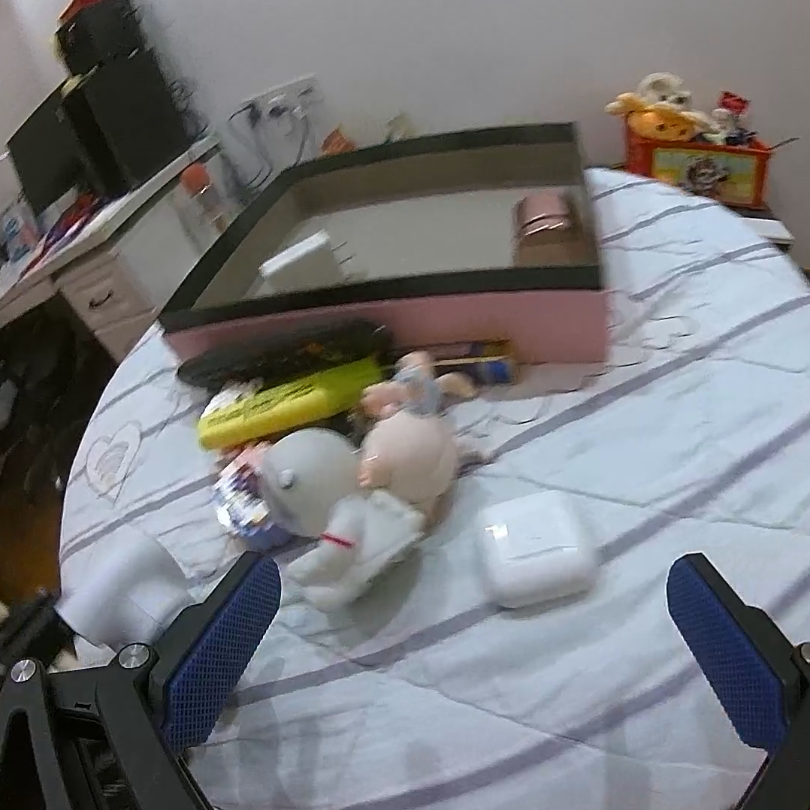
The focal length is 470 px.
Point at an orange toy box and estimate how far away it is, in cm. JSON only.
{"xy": [698, 160], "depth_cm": 80.6}
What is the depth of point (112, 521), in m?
0.227
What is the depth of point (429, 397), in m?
0.215
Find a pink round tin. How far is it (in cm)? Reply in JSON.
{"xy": [544, 220], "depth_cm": 24.8}
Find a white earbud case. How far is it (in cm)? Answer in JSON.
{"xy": [536, 551], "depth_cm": 16.4}
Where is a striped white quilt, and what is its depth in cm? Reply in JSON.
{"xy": [630, 438], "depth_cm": 20.4}
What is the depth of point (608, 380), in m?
0.227
